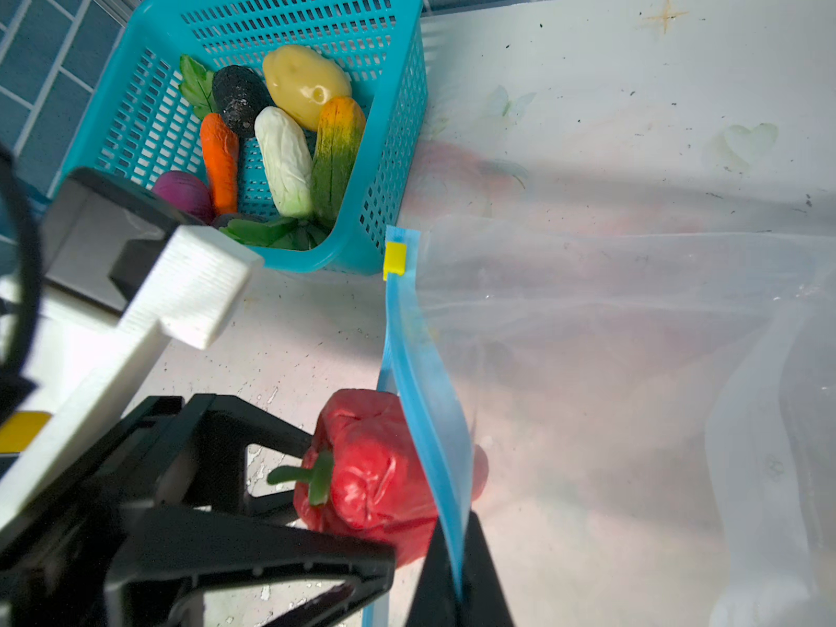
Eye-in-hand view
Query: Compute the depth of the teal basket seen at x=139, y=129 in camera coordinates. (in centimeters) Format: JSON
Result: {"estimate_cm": 38.8}
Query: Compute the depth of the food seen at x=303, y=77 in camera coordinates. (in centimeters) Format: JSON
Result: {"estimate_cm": 34.2}
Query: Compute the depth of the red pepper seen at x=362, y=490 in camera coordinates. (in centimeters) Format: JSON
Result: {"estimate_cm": 12.2}
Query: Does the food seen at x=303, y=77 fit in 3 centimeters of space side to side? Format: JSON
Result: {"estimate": false}
